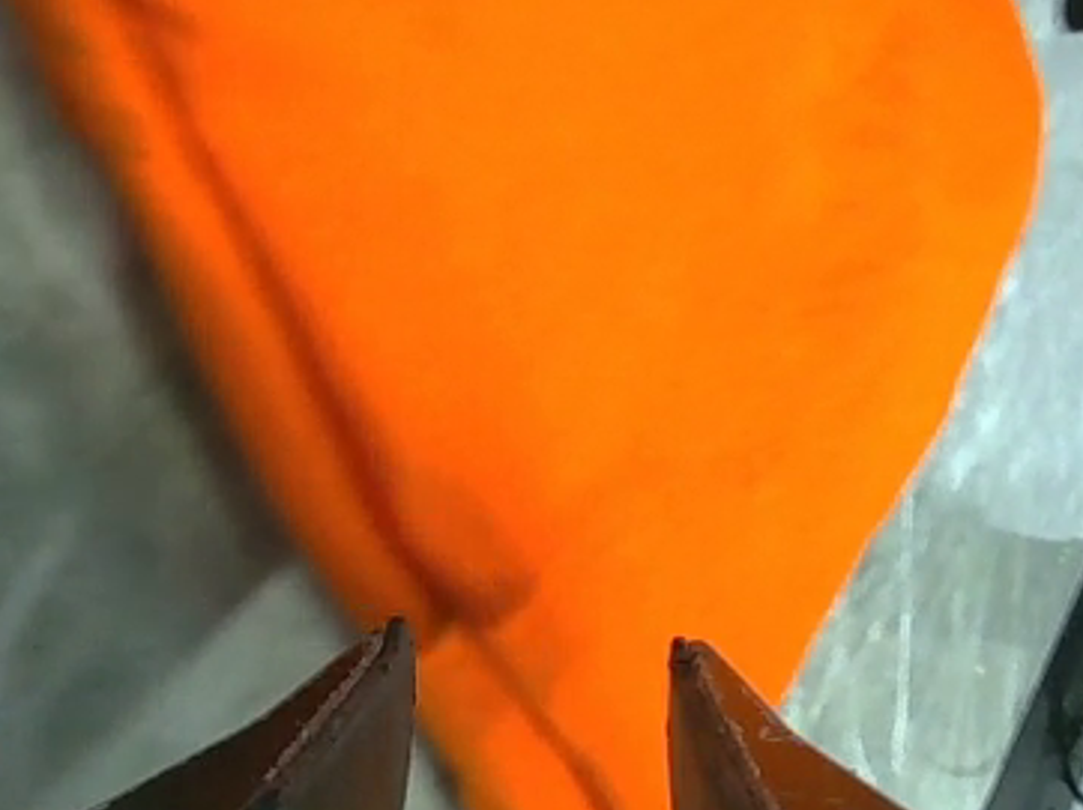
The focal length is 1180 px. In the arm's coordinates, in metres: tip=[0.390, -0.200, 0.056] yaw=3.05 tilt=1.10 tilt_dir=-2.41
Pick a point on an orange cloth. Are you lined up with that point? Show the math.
Orange cloth: at (566, 147)
Spot straight below the gripper: (311, 607)
Gap right in the picture ≈ 0.021 m
Gap up in the picture ≈ 0.066 m
Picture right, in the arm's axes = (cos(yaw), sin(yaw)) = (cos(3.05), sin(3.05)) = (-0.996, 0.091)
Picture up, in the arm's axes = (-sin(yaw), cos(yaw)) = (-0.091, -0.996)
Move = gap right · picture right + gap up · picture up = 0.021 · (-0.996, 0.091) + 0.066 · (-0.091, -0.996) = (-0.027, -0.064) m
Goal = tip + move = (0.390, -0.200) + (-0.027, -0.064) = (0.363, -0.264) m
Distance to move = √((-0.027)² + (-0.064)²) = 0.069 m
Lined up (within 0.02 m)? 0.069 ≥ 0.02, so no
